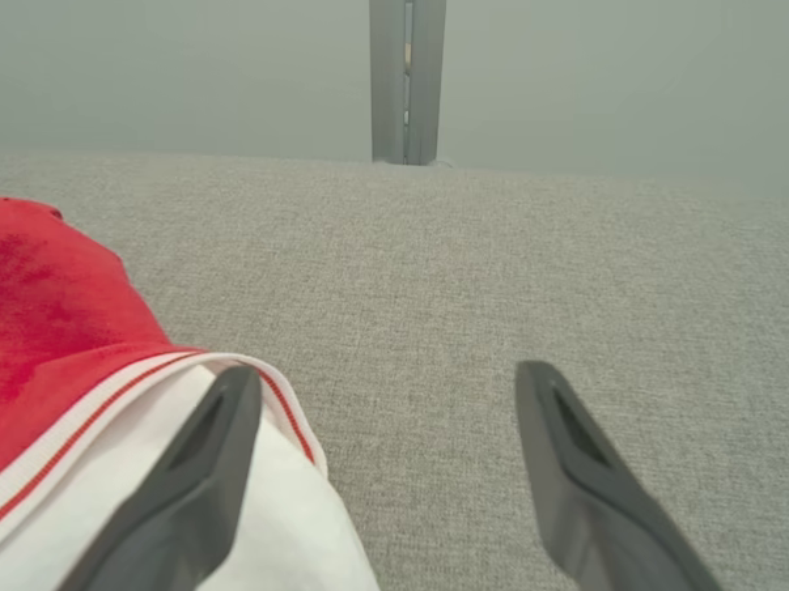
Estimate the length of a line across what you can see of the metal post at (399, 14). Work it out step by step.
Real span ≈ 7.6 cm
Edge pixels: (369, 14), (445, 14)
Span in the image = 445 - 369 = 76 px
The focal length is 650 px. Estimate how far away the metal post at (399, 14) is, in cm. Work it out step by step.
Distance = focal length × real span / span in the image = 650 × 7.6 / 76 = 65.0 cm
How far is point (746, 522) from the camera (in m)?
0.19
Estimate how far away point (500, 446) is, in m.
0.21
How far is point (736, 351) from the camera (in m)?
0.25
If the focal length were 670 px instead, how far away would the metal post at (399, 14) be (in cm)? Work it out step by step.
Distance = focal length × real span / span in the image = 670 × 7.6 / 76 = 67.0 cm
